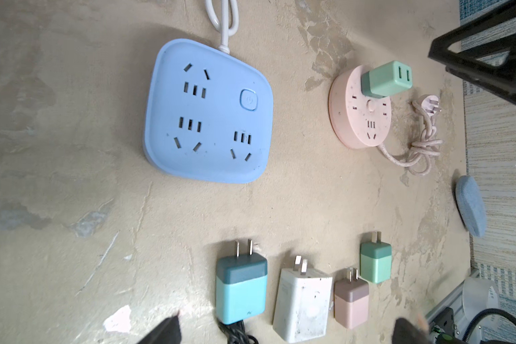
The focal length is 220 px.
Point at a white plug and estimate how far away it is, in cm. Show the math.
Position in the image: (303, 299)
Opposite edges: (277, 296), (329, 304)
Size in pixels = √((329 - 277)² + (304 - 296)²) = 53 px
Real size ≈ 5.8 cm
Depth = focal length × real size / size in pixels = 220 × 5.8 / 53 = 24.1 cm
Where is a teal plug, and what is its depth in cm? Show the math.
Position in the image: (385, 80)
Opposite edges: (380, 66), (392, 95)
Size in pixels = √((392 - 380)² + (95 - 66)²) = 31 px
Real size ≈ 3.7 cm
Depth = focal length × real size / size in pixels = 220 × 3.7 / 31 = 26.3 cm
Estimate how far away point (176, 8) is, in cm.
17.6
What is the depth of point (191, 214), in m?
0.189
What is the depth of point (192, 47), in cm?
15.4
